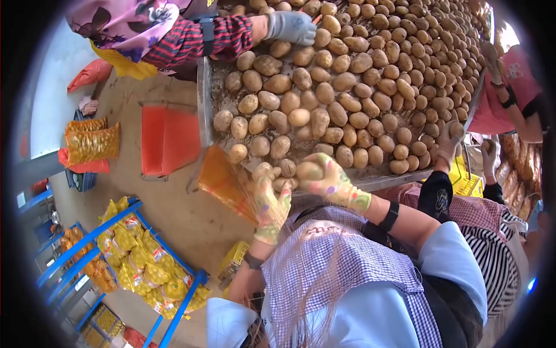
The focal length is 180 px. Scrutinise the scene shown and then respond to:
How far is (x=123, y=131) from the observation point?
131.7cm

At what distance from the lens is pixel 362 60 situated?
1.219ft

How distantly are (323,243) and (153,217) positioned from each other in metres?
1.92

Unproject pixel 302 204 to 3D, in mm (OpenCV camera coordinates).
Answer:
(60, 107, 599)

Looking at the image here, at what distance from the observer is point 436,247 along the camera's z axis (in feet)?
0.59

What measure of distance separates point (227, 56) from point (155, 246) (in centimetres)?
176.1

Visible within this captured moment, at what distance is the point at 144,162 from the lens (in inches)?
25.07

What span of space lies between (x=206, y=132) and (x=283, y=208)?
0.30m

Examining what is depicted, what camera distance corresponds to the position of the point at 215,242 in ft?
4.92

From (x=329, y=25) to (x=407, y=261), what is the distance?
560mm

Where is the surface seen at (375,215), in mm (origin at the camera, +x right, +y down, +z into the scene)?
(180, 84, 315)

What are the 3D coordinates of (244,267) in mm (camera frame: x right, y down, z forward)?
(-87, 204, 340)

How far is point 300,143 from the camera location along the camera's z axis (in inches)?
19.67

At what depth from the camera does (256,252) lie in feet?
1.13

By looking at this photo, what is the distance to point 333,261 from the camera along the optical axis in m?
0.21

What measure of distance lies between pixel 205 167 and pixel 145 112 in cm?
40.2

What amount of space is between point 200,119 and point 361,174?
1.611ft

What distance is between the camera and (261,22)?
0.918ft
